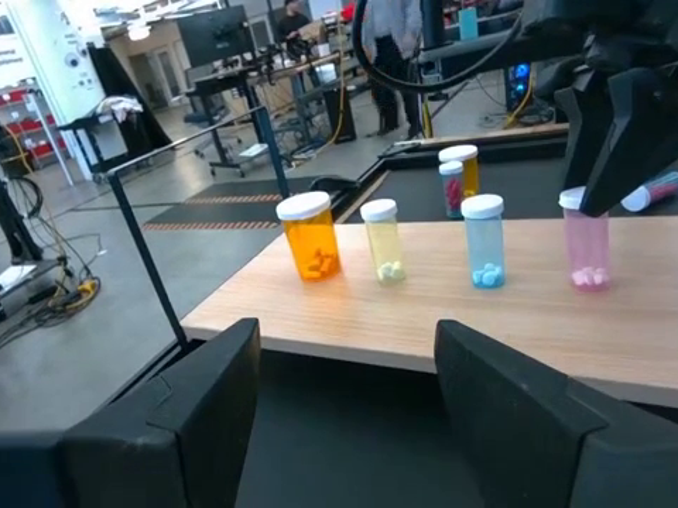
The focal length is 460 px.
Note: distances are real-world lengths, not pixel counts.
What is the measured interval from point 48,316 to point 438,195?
2188 millimetres

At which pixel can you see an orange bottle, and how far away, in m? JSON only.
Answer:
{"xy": [311, 233], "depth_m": 0.377}

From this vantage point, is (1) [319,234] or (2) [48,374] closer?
(1) [319,234]

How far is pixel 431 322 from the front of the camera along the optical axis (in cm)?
30.3

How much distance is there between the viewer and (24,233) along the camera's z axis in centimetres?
239.8

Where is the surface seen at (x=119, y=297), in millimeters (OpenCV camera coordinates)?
(-1061, 208, 2130)

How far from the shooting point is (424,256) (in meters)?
0.378

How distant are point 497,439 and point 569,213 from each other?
24.8cm

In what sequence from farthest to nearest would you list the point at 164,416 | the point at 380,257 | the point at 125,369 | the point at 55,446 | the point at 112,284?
the point at 112,284, the point at 125,369, the point at 380,257, the point at 164,416, the point at 55,446

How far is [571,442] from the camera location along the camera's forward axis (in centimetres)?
6.2

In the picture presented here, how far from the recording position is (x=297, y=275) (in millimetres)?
399

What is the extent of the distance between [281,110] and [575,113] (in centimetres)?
338.0

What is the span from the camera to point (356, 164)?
9.809 feet

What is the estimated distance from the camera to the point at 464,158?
535mm

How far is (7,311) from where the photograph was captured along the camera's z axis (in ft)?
7.402

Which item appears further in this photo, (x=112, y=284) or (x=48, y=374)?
(x=112, y=284)

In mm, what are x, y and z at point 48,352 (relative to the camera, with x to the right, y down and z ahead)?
(-1210, 410, 1810)

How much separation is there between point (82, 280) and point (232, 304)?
235.9 centimetres
